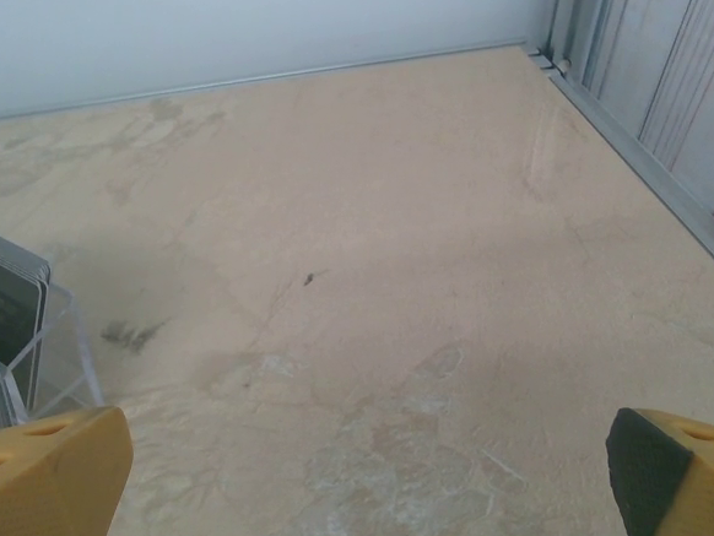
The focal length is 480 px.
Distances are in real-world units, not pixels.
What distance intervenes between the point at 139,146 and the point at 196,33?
18.0 centimetres

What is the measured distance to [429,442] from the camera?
0.672 feet

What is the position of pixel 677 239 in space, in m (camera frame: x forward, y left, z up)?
(0.271, -0.184, 0.016)

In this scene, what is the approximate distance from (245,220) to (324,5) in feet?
0.98

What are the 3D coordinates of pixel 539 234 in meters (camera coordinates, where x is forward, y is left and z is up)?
(0.282, -0.107, 0.020)

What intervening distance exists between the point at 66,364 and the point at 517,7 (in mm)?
529

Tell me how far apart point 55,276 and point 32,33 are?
330 millimetres

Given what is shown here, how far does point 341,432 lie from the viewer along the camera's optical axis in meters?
0.21

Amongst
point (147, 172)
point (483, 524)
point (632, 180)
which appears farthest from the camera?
point (147, 172)

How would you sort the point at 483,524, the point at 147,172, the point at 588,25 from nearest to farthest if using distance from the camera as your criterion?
the point at 483,524 → the point at 147,172 → the point at 588,25

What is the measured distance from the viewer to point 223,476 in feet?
0.67

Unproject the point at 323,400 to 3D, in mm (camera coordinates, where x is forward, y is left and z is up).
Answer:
(223, 15, -60)

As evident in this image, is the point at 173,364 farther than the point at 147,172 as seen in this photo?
No

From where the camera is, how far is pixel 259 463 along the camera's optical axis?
8.09 inches

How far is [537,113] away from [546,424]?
0.846ft

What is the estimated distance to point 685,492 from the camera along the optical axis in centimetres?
7.3

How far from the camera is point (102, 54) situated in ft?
1.63

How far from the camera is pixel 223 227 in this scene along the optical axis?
0.31 metres

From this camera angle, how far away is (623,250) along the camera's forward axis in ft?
0.88

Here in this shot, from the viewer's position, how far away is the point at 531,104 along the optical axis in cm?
38.0

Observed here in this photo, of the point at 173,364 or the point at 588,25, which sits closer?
the point at 173,364

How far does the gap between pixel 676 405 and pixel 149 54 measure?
0.54 m

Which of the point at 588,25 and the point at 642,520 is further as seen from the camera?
the point at 588,25
